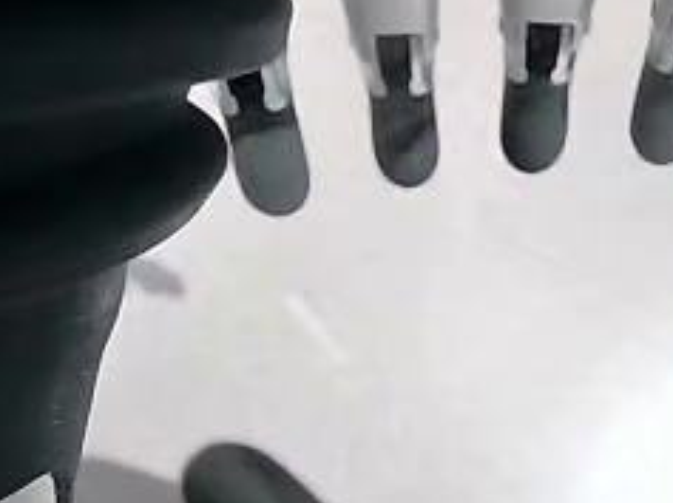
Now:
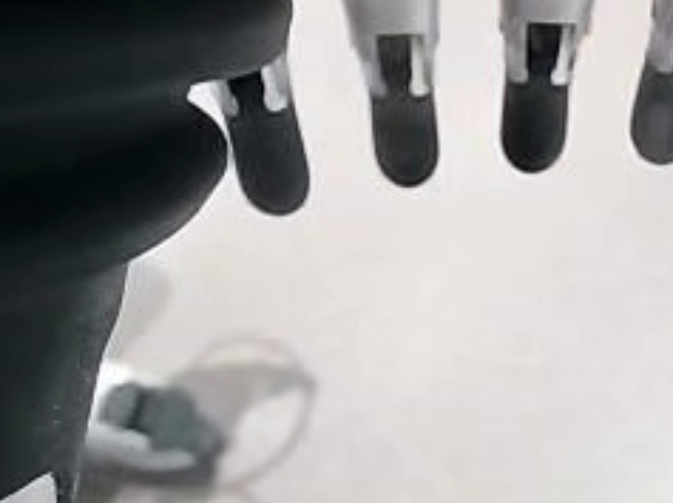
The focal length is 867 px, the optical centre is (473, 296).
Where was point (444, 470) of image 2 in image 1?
hidden
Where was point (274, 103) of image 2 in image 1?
on the gripper
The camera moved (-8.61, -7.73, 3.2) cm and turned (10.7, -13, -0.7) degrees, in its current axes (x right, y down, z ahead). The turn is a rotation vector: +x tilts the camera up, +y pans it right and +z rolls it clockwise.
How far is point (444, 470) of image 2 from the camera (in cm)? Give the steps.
In image 1: hidden, so can't triangulate
Depth ~ 63.4 cm
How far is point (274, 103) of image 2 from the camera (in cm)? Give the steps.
In image 1: it moves with the camera, so can't triangulate
Depth ~ 12.8 cm
